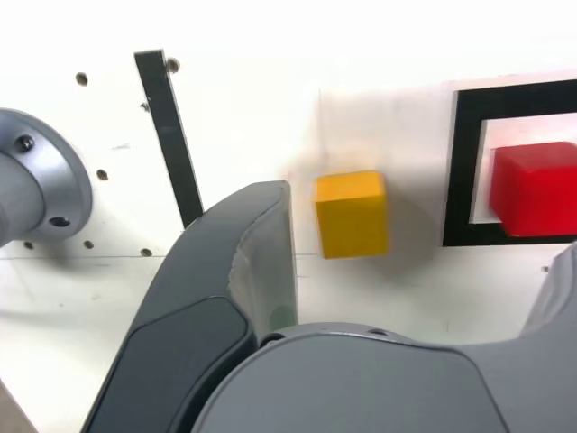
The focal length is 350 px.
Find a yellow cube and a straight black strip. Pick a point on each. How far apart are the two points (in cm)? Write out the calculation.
Yellow cube: pixel (352, 215), depth ≈ 20.4 cm
Straight black strip: pixel (169, 136), depth ≈ 23.9 cm
Difference across the image ≈ 13.0 cm
Depth difference = 23.9 - 20.4 = 3.5 cm
Distance = sqrt(difference across the image^2 + depth difference^2) = sqrt(13.0^2 + 3.5^2) = 13.5 cm
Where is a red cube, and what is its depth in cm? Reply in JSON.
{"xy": [536, 188], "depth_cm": 18.0}
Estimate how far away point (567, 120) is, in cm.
20.1
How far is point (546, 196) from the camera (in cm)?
18.1
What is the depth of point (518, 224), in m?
0.192
